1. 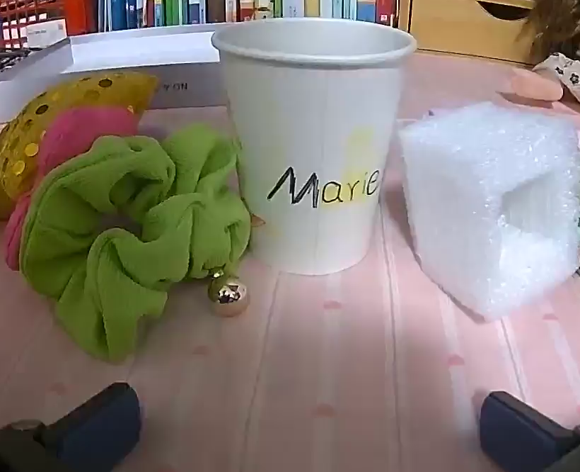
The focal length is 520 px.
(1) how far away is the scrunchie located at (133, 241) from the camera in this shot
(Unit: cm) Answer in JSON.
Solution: {"answer_cm": 16.7}
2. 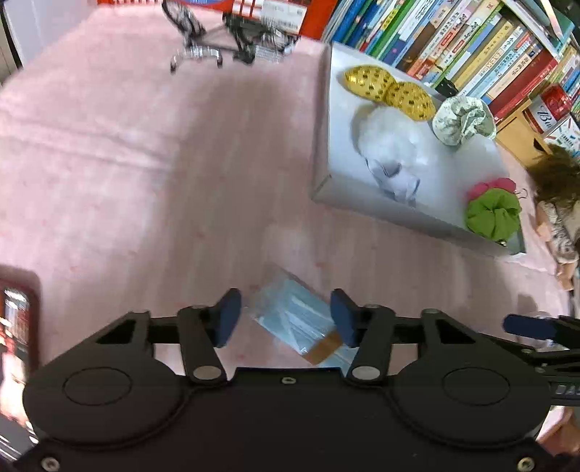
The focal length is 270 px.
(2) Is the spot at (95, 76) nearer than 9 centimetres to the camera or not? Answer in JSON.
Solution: {"answer": false}
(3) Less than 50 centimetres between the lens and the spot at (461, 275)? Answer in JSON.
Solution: {"answer": true}
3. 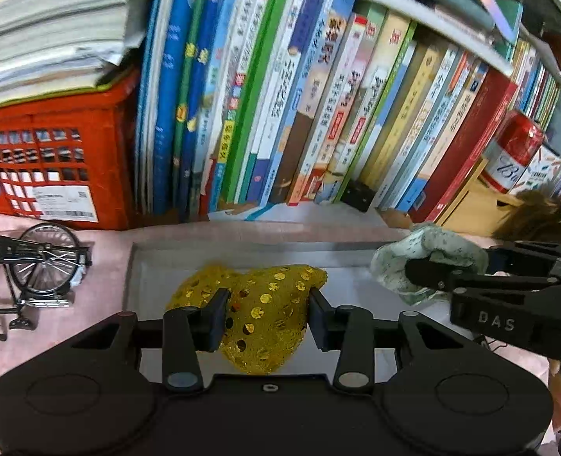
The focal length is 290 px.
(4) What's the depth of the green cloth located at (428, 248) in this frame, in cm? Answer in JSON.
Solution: {"answer_cm": 18.0}
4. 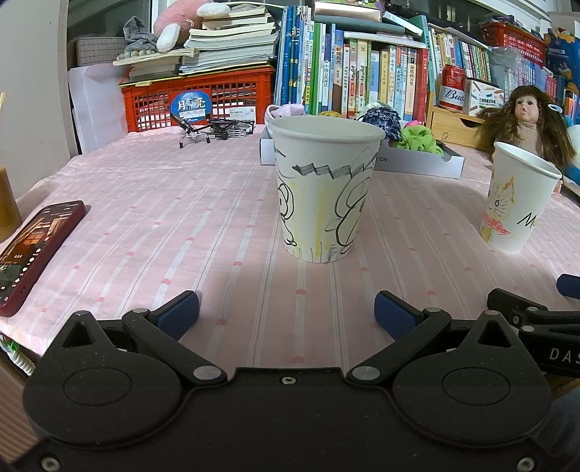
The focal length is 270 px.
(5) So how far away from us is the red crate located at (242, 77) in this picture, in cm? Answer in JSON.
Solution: {"answer_cm": 51.6}
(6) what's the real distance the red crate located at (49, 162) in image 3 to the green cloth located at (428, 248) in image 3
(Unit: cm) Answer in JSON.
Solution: {"answer_cm": 29.0}
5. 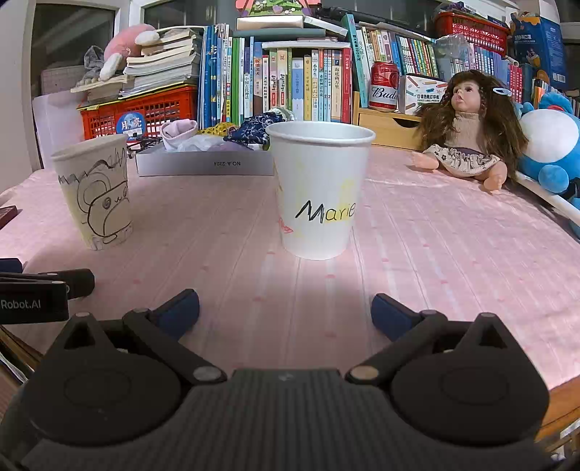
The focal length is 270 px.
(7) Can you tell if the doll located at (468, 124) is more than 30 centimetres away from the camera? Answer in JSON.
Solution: {"answer": true}
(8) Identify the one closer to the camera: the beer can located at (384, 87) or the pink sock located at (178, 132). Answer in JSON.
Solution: {"answer": "pink sock"}
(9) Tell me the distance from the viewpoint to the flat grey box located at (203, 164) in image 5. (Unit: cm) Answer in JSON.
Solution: {"answer_cm": 35.7}
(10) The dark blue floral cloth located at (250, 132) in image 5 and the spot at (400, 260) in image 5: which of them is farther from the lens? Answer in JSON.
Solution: {"answer": "dark blue floral cloth located at (250, 132) in image 5"}
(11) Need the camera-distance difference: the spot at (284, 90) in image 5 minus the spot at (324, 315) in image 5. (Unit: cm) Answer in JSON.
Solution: {"answer_cm": 43.3}
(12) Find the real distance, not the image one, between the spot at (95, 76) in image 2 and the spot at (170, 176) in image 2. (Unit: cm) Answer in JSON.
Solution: {"answer_cm": 17.4}
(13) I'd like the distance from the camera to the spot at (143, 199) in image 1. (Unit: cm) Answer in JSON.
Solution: {"answer_cm": 17.3}
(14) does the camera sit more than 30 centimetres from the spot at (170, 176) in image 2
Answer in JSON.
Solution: {"answer": false}
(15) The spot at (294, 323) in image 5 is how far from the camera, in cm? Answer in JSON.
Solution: {"answer_cm": 14.4}
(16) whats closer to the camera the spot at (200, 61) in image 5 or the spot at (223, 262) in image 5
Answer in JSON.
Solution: {"answer": "spot at (223, 262) in image 5"}
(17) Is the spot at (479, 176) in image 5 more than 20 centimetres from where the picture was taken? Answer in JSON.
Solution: {"answer": true}
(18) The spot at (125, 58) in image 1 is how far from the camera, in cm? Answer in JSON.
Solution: {"answer_cm": 54.6}
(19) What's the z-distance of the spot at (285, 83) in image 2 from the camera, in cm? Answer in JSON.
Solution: {"answer_cm": 26.7}
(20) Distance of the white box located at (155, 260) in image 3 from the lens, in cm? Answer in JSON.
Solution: {"answer_cm": 21.6}
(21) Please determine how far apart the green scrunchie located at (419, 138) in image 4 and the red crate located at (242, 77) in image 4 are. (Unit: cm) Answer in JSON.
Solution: {"answer_cm": 39.1}
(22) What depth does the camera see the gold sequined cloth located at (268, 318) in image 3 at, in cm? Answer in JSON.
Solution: {"answer_cm": 13.1}
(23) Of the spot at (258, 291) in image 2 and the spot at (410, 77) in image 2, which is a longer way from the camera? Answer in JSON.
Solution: {"answer": "spot at (410, 77) in image 2"}
